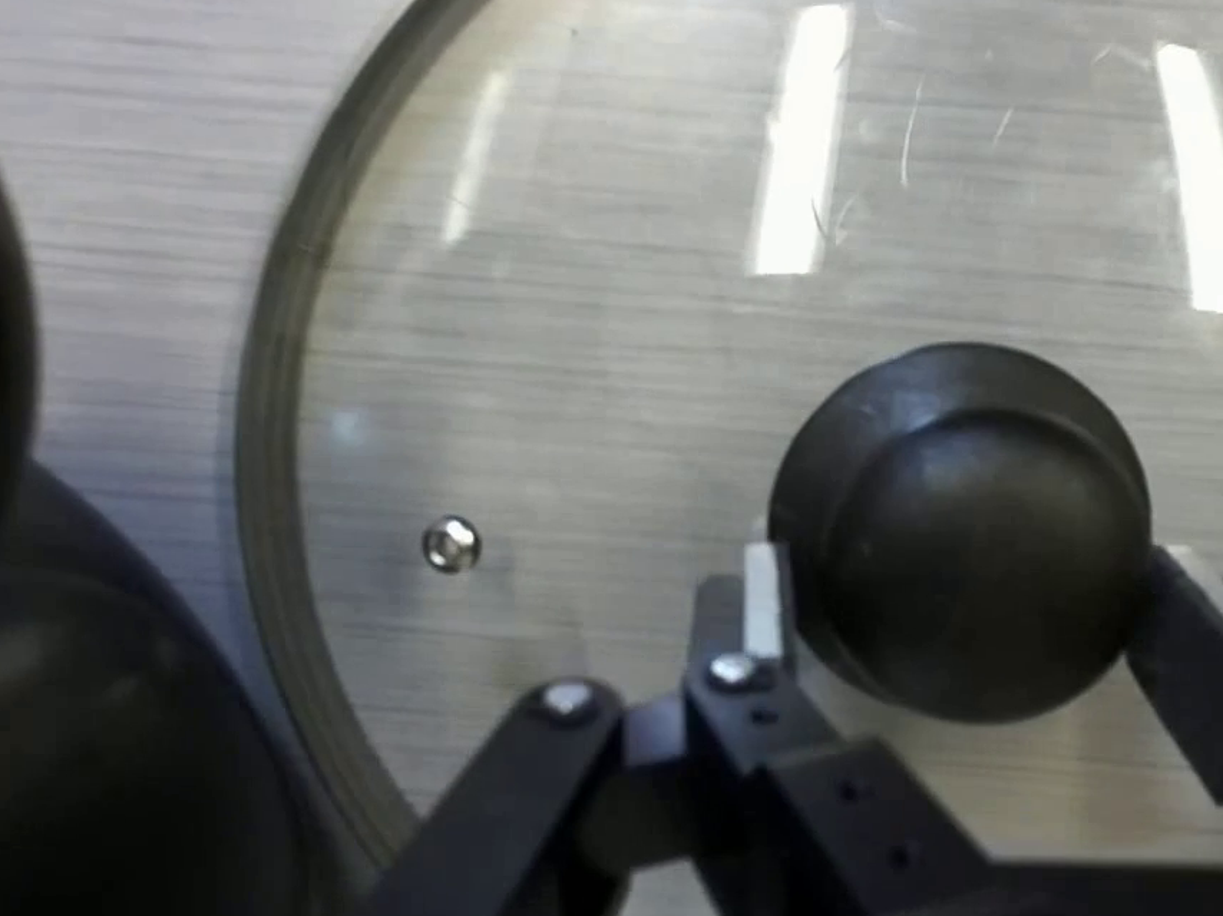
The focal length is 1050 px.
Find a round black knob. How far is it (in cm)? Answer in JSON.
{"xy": [961, 495], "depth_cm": 14.7}
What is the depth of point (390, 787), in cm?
20.6
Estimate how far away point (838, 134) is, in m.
0.187
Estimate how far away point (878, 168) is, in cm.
18.7
